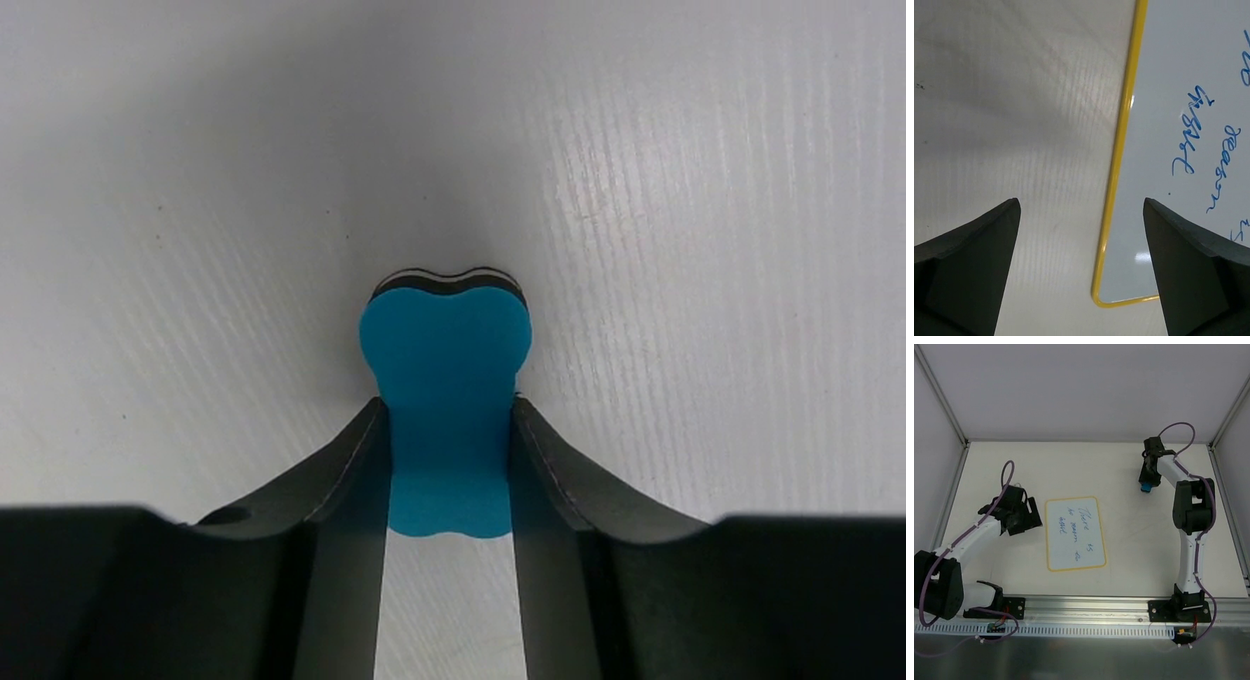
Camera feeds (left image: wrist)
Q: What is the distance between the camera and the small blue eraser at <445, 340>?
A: approx. 12.4 centimetres
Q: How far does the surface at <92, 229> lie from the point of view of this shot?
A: approx. 13.4 centimetres
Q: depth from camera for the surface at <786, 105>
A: approx. 12.3 centimetres
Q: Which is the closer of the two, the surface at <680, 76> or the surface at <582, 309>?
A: the surface at <680, 76>
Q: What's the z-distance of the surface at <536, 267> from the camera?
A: approx. 13.8 centimetres
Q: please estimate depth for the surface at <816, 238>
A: approx. 13.5 centimetres
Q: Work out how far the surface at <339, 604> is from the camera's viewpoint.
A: approx. 7.8 centimetres
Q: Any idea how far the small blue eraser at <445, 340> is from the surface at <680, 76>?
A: approx. 7.7 centimetres
